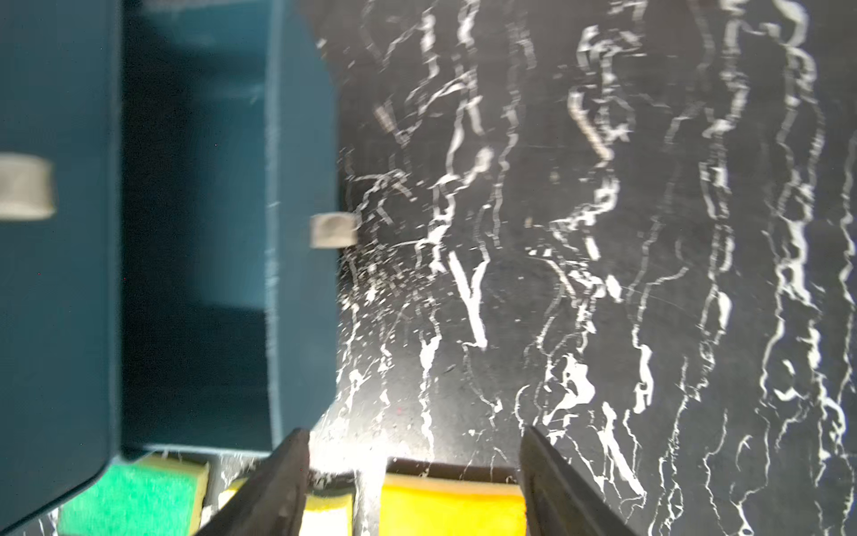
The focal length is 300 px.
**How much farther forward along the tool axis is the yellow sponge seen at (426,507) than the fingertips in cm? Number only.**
7.2

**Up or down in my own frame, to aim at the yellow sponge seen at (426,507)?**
down

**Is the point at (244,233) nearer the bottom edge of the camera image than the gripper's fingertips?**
no

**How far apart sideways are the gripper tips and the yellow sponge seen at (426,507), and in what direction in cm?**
right by 0.8

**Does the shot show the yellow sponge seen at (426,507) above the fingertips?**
no

